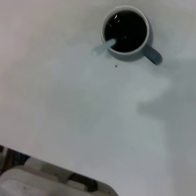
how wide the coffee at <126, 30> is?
0.07m
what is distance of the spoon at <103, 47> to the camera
0.42m from the camera.
